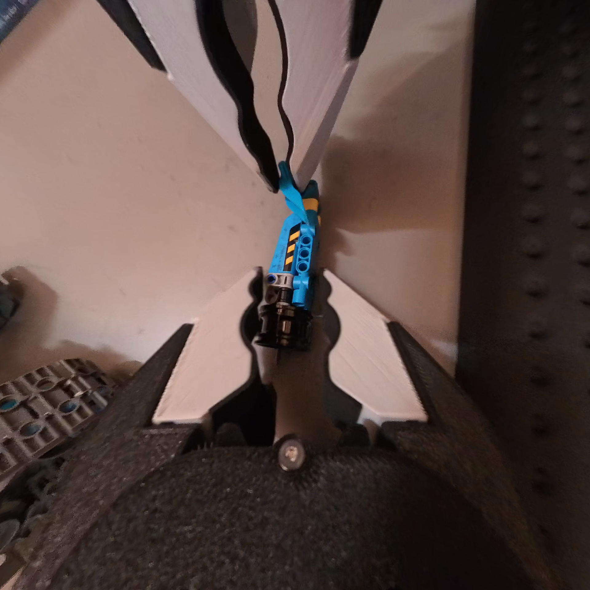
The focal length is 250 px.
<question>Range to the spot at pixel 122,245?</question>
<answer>0.176 m or so.</answer>
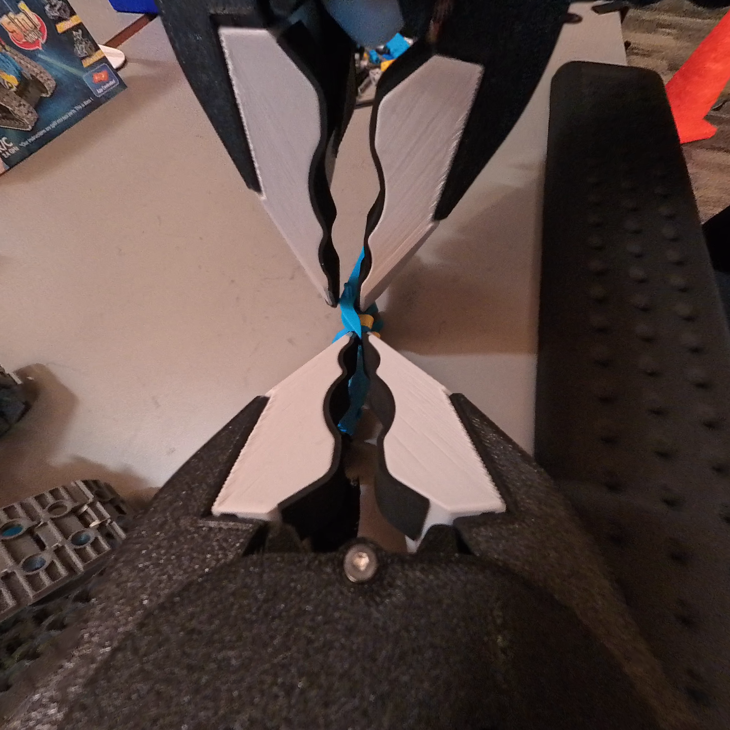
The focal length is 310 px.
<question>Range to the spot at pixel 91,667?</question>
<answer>0.043 m or so.</answer>
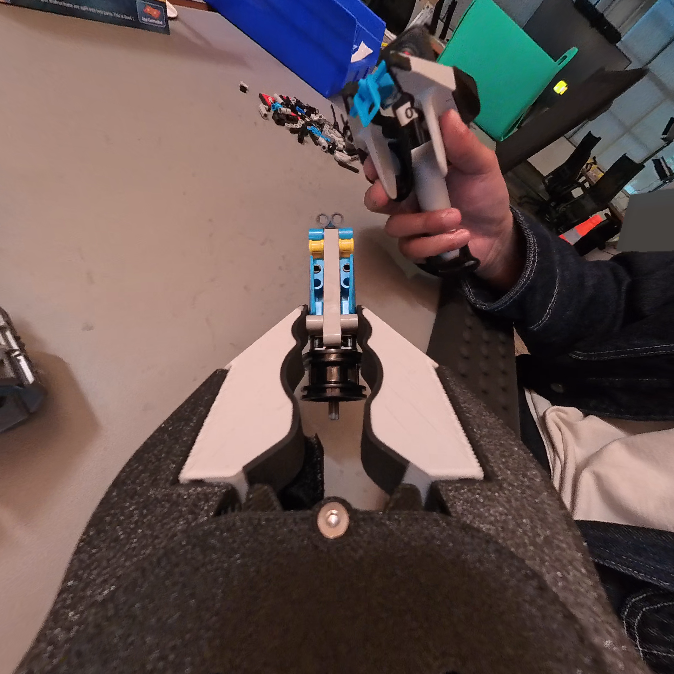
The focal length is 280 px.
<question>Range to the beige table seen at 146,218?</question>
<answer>0.192 m or so.</answer>
